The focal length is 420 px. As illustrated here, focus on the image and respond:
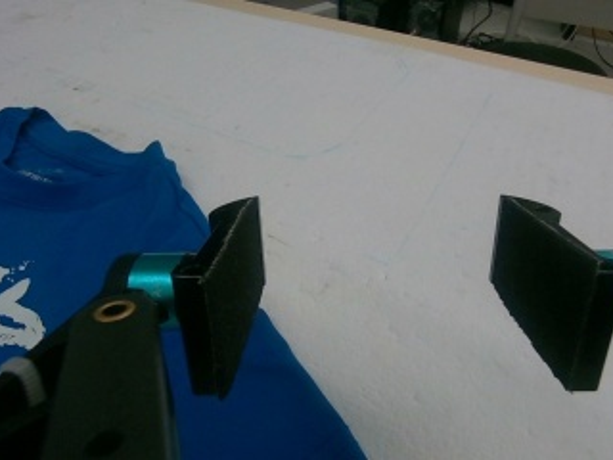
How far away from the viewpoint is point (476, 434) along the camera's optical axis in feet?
0.49

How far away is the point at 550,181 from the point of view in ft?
0.80

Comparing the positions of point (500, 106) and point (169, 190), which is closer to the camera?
point (169, 190)

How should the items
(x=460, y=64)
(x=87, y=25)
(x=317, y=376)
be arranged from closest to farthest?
(x=317, y=376)
(x=460, y=64)
(x=87, y=25)

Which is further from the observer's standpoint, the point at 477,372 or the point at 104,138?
the point at 104,138

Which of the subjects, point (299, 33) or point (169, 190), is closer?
point (169, 190)

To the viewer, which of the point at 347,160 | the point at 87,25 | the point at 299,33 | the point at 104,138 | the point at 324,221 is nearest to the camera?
the point at 324,221

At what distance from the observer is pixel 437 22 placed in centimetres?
153.6

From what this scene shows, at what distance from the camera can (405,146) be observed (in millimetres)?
276

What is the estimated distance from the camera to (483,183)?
0.25 m

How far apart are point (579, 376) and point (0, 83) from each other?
1.476ft

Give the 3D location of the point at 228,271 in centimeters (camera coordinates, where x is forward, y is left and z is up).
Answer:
(8.4, 1.5, -0.8)

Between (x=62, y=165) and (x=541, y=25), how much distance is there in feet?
7.94

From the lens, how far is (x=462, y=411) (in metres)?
0.15

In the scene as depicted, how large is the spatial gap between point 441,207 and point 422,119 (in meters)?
0.10

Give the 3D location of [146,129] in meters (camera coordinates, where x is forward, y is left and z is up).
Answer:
(0.305, 0.113, 0.072)

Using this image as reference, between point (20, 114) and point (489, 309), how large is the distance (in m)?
0.33

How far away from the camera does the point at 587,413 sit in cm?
15.1

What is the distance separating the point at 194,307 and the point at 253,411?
0.332ft

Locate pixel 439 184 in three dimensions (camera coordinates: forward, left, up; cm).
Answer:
(24.8, -8.1, 2.7)

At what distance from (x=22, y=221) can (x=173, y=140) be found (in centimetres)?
10.2

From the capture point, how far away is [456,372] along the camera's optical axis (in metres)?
0.17

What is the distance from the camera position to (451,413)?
15.5cm
